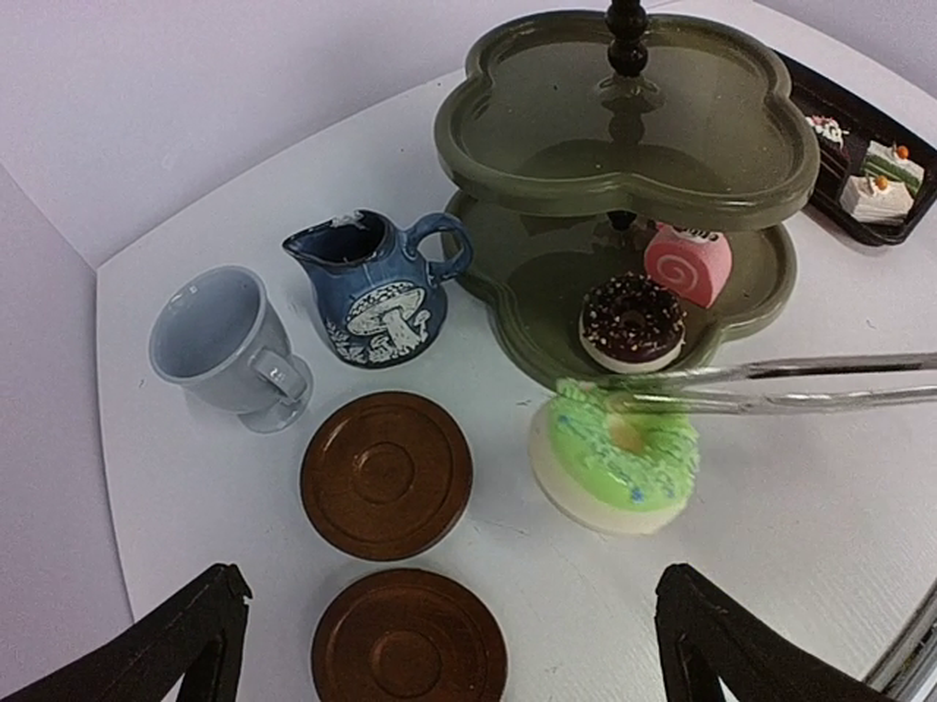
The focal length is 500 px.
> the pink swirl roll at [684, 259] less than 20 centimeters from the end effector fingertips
no
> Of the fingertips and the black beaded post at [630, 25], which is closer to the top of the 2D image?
The black beaded post at [630, 25] is closer to the top edge than the fingertips.
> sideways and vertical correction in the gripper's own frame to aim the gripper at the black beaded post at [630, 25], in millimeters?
You'd move 95 millimeters right and 149 millimeters up.
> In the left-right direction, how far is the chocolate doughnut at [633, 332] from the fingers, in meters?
For the chocolate doughnut at [633, 332]: 0.107 meters right.
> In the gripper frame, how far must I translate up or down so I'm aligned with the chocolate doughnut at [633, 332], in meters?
Move the gripper 0.030 meters down.
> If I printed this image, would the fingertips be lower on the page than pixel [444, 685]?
No.
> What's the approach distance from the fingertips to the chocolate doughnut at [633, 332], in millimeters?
It's 202 millimeters.
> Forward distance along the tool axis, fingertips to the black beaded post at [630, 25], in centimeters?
It's 21.2 centimeters.
